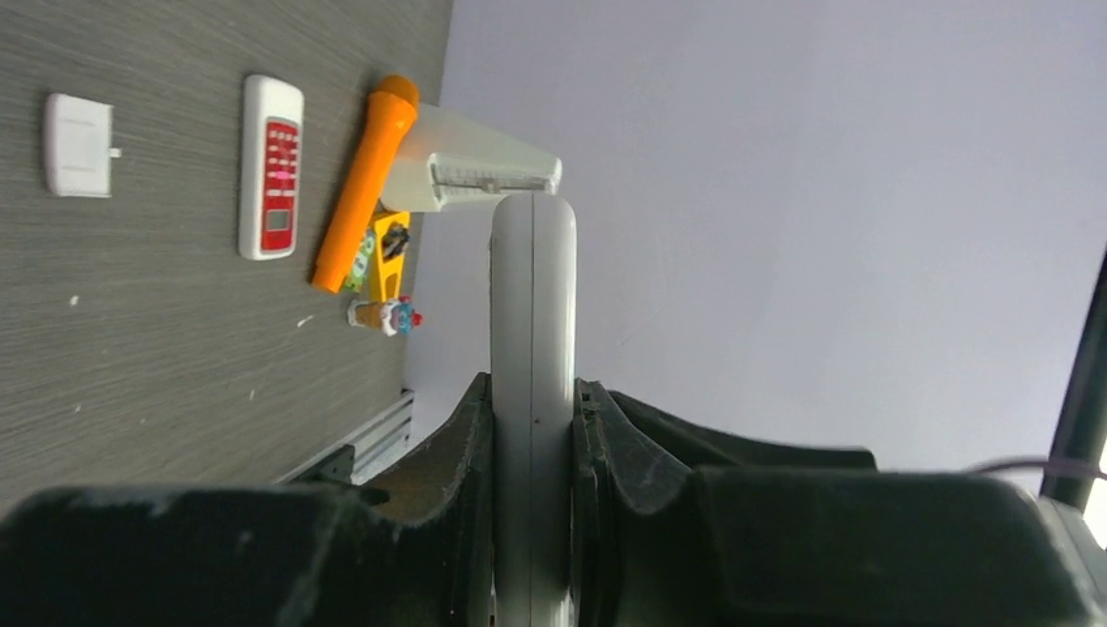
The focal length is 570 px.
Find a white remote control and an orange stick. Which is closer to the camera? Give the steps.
White remote control: pixel (266, 203), depth ≈ 42.0 cm
Orange stick: pixel (393, 101), depth ≈ 56.2 cm
Compare the depths: 42.0 < 56.2
Answer: white remote control
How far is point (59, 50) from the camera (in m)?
0.27
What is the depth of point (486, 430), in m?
0.11
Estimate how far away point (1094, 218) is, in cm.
74.5
